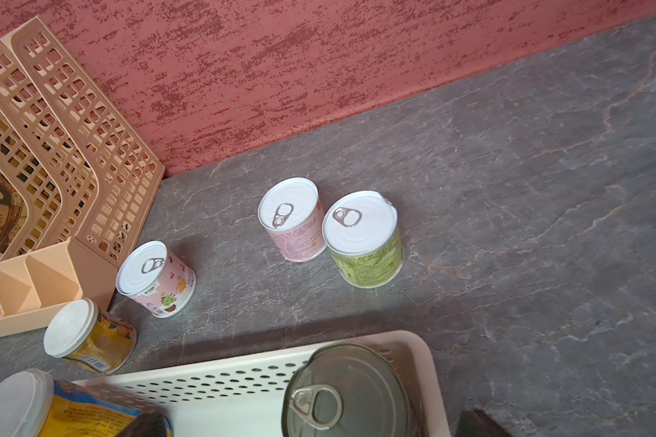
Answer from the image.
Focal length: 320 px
(1) Which of the steel-topped can at (362, 238) and the pink tin at (290, 211) is at the front, depth-wise?
Solution: the steel-topped can
